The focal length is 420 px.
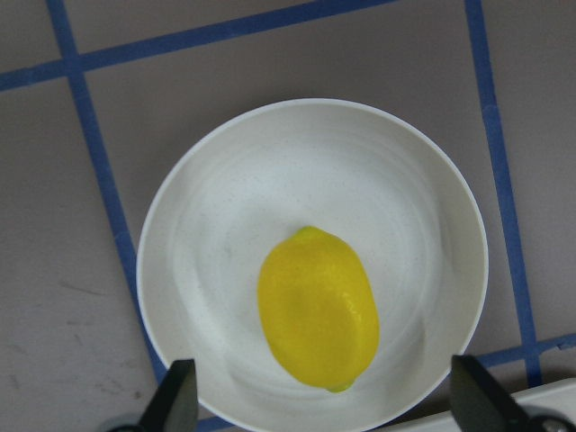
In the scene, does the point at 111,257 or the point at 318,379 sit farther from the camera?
the point at 111,257

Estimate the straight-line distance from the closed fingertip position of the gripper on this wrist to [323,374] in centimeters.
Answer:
5.1

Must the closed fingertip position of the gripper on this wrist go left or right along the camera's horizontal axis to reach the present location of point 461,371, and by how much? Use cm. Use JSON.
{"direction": "right", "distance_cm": 4.4}

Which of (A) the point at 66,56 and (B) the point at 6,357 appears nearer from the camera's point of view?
(A) the point at 66,56

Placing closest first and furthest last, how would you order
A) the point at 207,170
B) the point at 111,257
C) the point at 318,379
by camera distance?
1. the point at 318,379
2. the point at 207,170
3. the point at 111,257

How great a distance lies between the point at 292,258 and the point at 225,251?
6.2 centimetres

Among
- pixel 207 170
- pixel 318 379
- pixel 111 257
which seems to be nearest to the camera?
pixel 318 379

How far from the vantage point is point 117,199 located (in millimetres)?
252

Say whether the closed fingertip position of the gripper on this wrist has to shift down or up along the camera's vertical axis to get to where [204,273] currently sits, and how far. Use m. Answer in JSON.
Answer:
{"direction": "up", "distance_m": 0.023}

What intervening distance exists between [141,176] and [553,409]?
0.989ft

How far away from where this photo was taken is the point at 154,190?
252 millimetres

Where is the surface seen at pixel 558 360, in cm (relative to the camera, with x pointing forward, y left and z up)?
(27.6, -17.8, -9.6)

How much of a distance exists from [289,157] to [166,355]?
0.13 meters

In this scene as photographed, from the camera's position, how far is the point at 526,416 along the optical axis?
4.35 inches

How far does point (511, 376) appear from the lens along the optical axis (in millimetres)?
277

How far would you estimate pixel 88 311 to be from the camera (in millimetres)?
261

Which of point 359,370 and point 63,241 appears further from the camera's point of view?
point 63,241

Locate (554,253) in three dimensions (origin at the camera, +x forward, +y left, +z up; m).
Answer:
(0.265, -0.168, -0.024)

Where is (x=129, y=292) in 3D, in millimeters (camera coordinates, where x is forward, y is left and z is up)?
(260, 100, -47)

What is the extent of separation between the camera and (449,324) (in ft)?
0.82

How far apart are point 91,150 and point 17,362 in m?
0.14

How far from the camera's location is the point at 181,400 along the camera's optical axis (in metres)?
0.13

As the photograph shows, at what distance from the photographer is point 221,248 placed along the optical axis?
25.3 cm

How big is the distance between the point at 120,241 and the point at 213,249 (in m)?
0.06

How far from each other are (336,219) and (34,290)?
19.1cm

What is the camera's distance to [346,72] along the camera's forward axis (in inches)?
9.65

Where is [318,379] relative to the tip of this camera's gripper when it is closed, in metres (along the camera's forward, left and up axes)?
(0.048, -0.002, -0.024)
